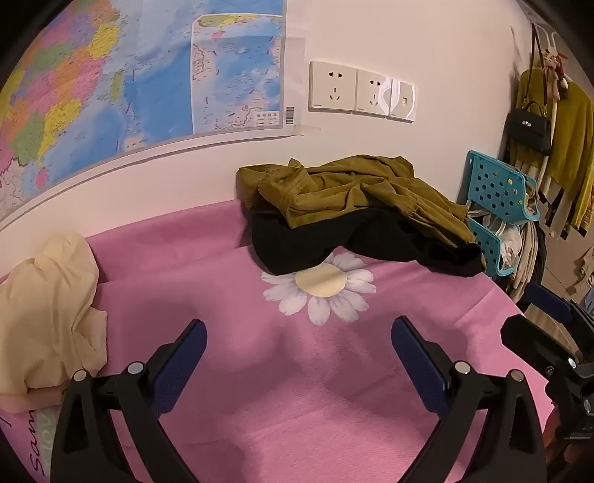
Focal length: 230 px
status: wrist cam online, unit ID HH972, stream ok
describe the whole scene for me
Robot gripper arms with dark pads reach over a pink cover with a white flower print. Crumpled olive, black and cream cloth items lie on it. Behind are a white wall with a map and power sockets, plus a rack on the right with hanging clothes and blue baskets.
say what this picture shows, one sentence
Black gripper arms over a pink floral cover with crumpled clothes on it, next to a white wall and a clothes rack.
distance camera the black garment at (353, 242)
27.5 centimetres.
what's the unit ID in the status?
HH972
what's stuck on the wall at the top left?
a colorful map
